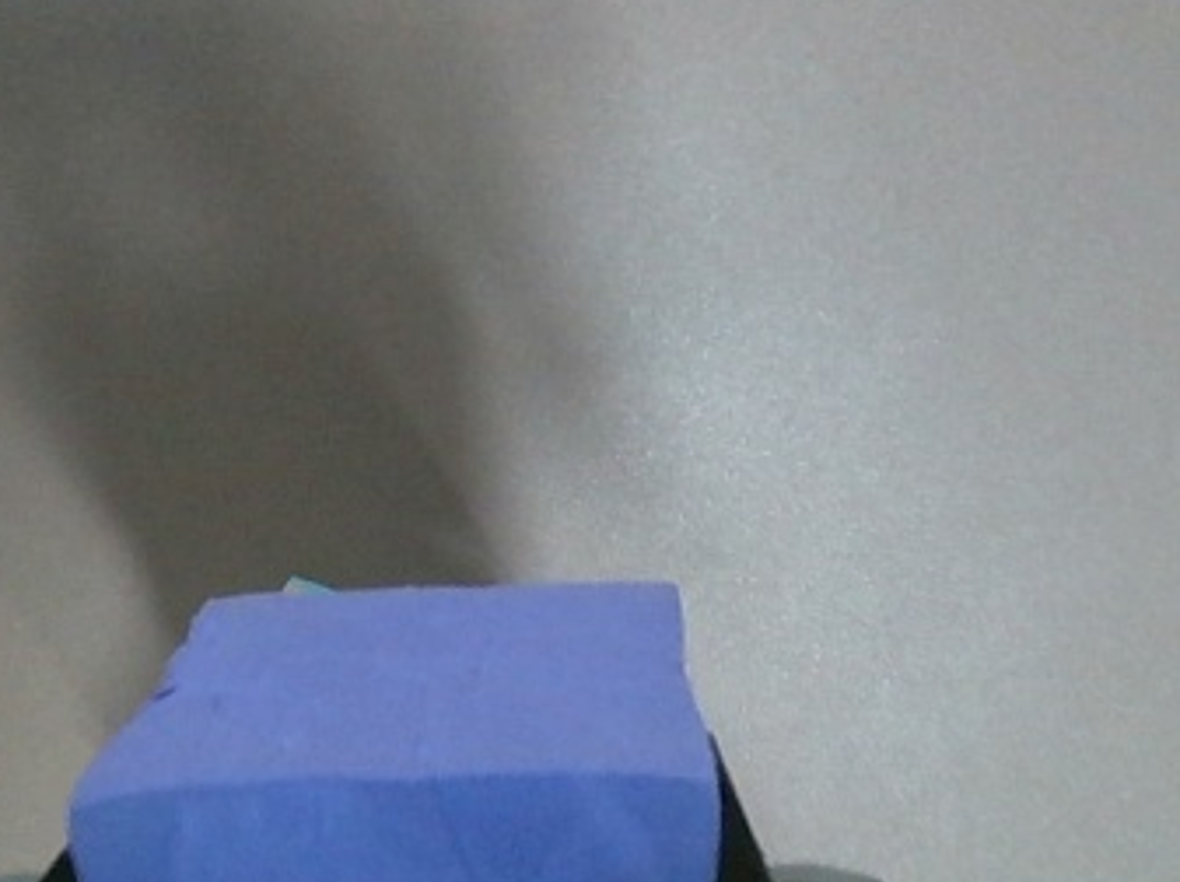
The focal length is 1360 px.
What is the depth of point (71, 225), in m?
0.25
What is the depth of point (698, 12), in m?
0.25
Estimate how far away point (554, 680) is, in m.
0.14
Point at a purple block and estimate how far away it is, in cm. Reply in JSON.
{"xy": [397, 845], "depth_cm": 12.3}
